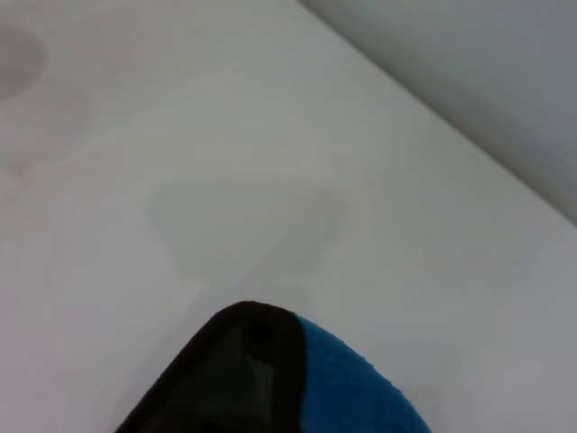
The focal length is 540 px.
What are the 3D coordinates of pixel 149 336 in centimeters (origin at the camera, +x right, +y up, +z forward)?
(-7.0, -5.7, 26.4)

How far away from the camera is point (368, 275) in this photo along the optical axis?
297mm

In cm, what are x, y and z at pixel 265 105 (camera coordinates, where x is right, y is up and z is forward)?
(-1.9, 7.4, 36.2)

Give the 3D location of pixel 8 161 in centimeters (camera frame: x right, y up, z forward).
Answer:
(-16.2, 3.2, 31.2)

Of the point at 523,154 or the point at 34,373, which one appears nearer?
the point at 34,373

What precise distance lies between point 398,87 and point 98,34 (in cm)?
21.2

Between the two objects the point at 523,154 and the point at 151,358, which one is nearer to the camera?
the point at 151,358

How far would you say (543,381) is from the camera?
27.3 cm

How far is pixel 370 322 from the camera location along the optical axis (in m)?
0.281

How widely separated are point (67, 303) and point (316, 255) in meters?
0.129

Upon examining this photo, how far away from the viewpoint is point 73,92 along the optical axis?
1.142 ft

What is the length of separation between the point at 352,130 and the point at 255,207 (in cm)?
9.2

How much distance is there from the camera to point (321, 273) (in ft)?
0.965

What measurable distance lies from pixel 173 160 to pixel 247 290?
0.097m

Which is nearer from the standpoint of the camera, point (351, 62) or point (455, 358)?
point (455, 358)

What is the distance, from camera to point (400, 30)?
0.399 metres

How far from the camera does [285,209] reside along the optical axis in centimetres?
31.5

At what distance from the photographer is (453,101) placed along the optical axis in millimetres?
389

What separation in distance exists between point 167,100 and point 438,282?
0.203m

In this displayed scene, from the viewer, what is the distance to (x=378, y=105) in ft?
1.231

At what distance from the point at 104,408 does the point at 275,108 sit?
8.21 inches
